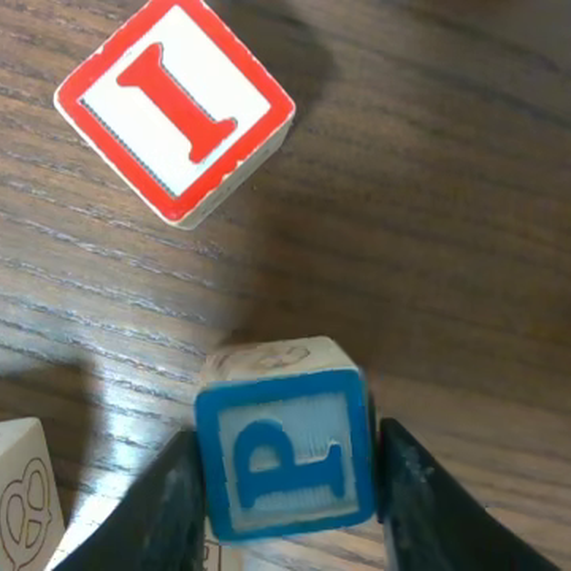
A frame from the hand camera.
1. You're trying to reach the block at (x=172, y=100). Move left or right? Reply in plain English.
For the block at (x=172, y=100), it's left.
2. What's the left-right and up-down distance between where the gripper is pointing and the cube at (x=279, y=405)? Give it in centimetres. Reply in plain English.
Move 0.1 centimeters right and 1.6 centimeters up.
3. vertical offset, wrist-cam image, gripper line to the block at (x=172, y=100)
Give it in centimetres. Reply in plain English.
A correction of 6.3 centimeters up.
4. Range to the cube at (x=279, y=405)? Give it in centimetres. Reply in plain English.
Depth: 8.8 centimeters.
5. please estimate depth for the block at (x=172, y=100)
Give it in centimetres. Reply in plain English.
Approximately 8.4 centimeters.
